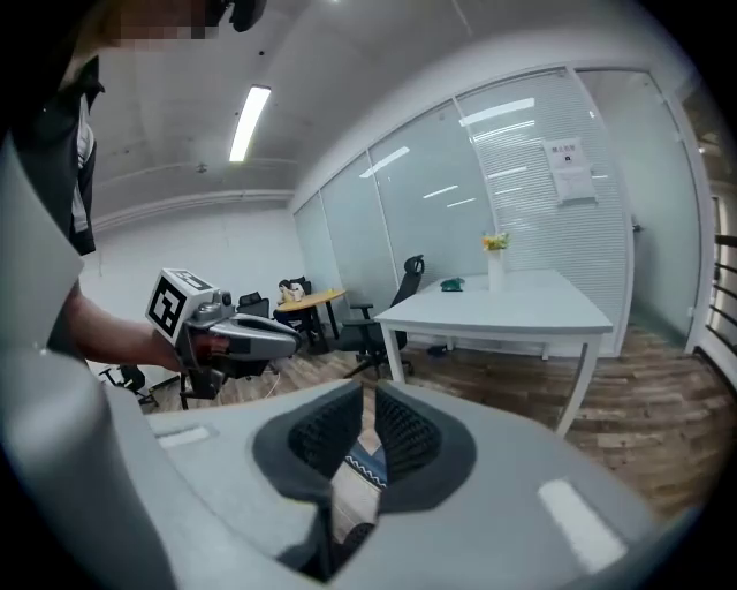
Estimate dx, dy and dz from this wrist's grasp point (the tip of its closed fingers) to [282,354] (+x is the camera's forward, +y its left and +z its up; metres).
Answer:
(0.072, 0.095, -0.013)

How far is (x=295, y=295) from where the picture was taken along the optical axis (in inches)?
90.13

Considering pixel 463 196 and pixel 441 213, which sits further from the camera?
pixel 441 213

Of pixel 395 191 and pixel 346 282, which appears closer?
pixel 395 191

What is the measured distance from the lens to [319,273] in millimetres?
3107

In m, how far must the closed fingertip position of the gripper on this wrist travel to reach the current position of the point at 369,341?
1.217

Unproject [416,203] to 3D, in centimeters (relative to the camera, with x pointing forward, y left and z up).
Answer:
(159.7, -43.7, 93.2)

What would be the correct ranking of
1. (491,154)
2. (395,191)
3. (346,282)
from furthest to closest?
(346,282) → (395,191) → (491,154)

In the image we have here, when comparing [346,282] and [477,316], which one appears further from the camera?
[346,282]

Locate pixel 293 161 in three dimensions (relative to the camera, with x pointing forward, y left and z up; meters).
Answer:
(2.469, 1.421, 2.387)

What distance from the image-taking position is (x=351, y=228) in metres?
2.262

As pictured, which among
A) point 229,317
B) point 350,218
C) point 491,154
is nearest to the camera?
point 229,317

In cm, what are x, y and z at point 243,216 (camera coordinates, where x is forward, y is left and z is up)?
(260.5, 239.8, 148.1)

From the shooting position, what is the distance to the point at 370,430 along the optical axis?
0.996 metres

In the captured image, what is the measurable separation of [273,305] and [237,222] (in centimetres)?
169.5

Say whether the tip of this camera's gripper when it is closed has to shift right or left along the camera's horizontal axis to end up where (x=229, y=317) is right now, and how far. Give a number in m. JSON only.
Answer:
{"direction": "left", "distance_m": 0.190}

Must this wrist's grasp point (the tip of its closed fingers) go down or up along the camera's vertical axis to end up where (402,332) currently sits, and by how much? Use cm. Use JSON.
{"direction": "down", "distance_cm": 25.8}

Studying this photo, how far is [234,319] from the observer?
0.196 m

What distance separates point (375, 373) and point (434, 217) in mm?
1621

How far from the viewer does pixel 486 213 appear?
1.216 meters

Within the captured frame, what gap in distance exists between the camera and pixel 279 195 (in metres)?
2.709

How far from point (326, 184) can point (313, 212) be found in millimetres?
557

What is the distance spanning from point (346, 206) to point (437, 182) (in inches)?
50.47

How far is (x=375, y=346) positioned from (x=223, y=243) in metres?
3.148

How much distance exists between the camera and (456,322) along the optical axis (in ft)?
2.140

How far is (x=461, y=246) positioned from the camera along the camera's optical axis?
144.7 centimetres

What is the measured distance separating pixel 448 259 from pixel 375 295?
1075 mm
